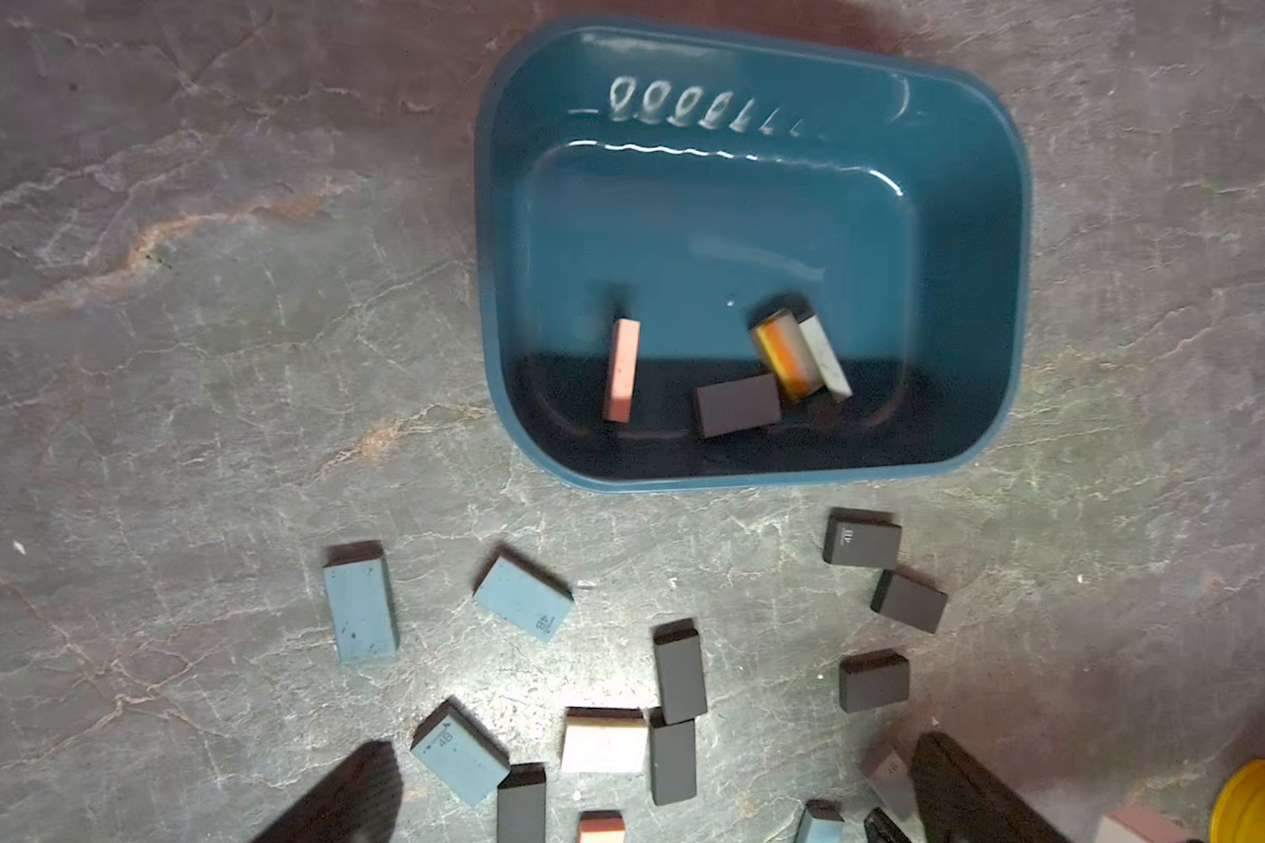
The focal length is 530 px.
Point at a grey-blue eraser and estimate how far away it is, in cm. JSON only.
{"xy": [819, 834], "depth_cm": 32.3}
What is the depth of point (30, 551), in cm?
21.9
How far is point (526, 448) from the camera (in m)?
0.20
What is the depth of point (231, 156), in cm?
22.1
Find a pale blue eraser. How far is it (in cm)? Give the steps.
Location: (355, 580)
Edges: (353, 562), (367, 657)
Apparent size = √((367 - 353)² + (657 - 562)²) = 96 px
Real size ≈ 4.3 cm
Depth = focal length × real size / apparent size = 530 × 4.3 / 96 = 23.7 cm
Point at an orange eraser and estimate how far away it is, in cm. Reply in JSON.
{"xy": [626, 330], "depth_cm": 24.2}
